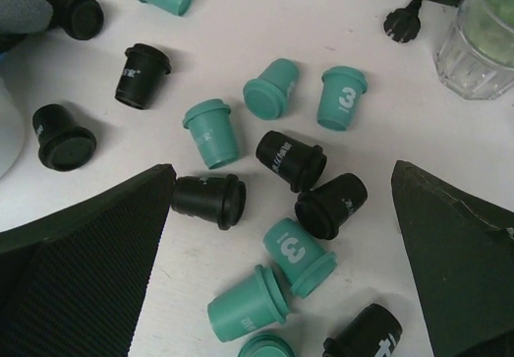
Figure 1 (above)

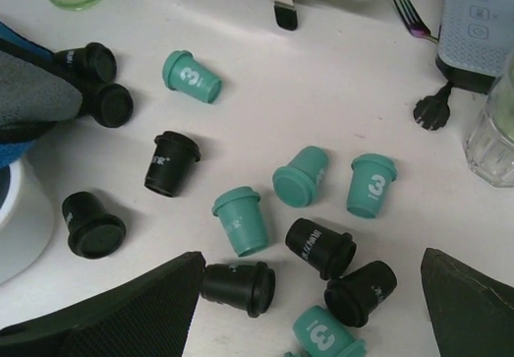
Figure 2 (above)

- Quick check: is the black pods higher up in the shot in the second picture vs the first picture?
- no
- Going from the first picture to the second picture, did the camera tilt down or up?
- up
